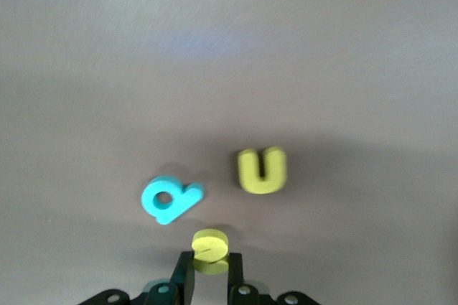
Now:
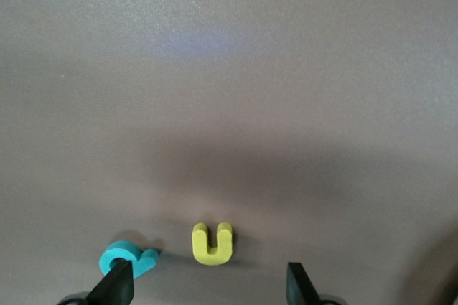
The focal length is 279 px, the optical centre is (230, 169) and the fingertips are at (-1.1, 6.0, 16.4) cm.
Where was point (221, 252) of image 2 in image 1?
[274, 177]
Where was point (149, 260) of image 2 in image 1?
[195, 193]
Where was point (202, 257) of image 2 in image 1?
[253, 185]
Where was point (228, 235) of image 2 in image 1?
[280, 156]
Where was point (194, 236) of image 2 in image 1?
[242, 161]
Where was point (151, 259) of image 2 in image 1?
[197, 191]
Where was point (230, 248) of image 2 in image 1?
[283, 172]
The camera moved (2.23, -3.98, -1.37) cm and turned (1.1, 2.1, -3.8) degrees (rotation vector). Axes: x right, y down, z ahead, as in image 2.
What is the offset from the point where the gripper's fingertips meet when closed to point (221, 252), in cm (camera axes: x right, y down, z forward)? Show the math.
Match in image 1: (274, 177)
Lens distortion: small
With the camera's turn undone = (274, 177) rotated by (-1.1, -2.1, 3.8) degrees = (263, 185)
Shift in y = 185 − 252 = -67 px
Pixels from centre = 185 − 169 = 16 px
Depth = (focal length × move down − pixels from centre × move ahead) / shift = (279 × (-3.98) − 16 × (-1.37)) / (-67) = (-1110.42 − (-21.92)) / (-67) = -1088.5 / (-67) = 16.2 cm
Right of the camera = (x − centre x) × depth / focal length = (221 − 230) × 16.2 / 279 = -0.5 cm
Down from the camera = (y − centre y) × depth / focal length = (252 − 169) × 16.2 / 279 = 4.8 cm
From the fingertips = (right, down, depth) − fingertips = (-0.5, 4.8, 16.2) − (-1.1, 6.0, 16.4) = (0.6, -1.2, -0.2) cm
Between the fingers? maybe
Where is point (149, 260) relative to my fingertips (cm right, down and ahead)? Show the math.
Match in image 1: (195, 193)
Lens distortion: small
With the camera's turn undone = (195, 193) rotated by (-1.1, -2.1, 3.8) degrees = (183, 196)
Shift in y = 196 − 260 = -64 px
Pixels from centre = 196 − 169 = 27 px
Depth = (focal length × move down − pixels from centre × move ahead) / shift = (279 × (-3.98) − 27 × (-1.37)) / (-64) = (-1110.42 − (-36.99)) / (-64) = -1073.43 / (-64) = 16.8 cm
Right of the camera = (x − centre x) × depth / focal length = (149 − 230) × 16.8 / 279 = -4.9 cm
Down from the camera = (y − centre y) × depth / focal length = (260 − 169) × 16.8 / 279 = 5.5 cm
From the fingertips = (right, down, depth) − fingertips = (-4.9, 5.5, 16.8) − (-1.1, 6.0, 16.4) = (-3.8, -0.5, 0.4) cm
Between the fingers? maybe
